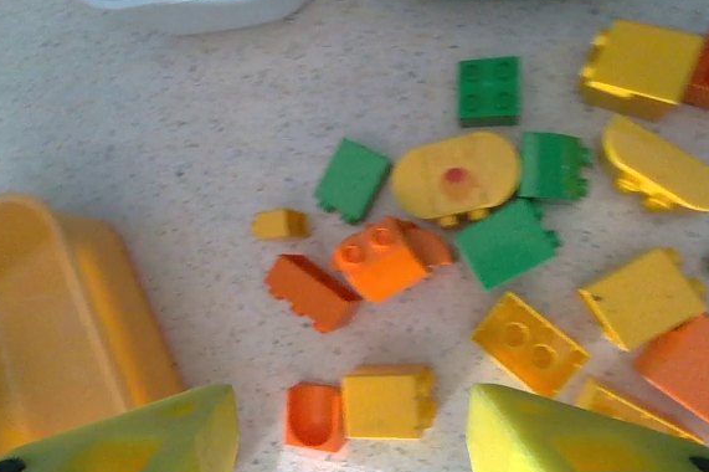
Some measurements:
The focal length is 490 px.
<question>A graduated filter darkens the photo progressively toward its bottom edge. Which of the green lego near (356, 173) or the green brick near (505, 244) gets darkened more?</question>
<answer>the green brick</answer>
<question>To drag the green brick near (505, 244) toward the centre of the photo, which way should it be pulled, right or left?</question>
<answer>left</answer>
<question>Turning the picture a quarter turn clockwise, is the green lego near (356, 173) then below or above the green brick near (505, 244)?</question>
<answer>above</answer>
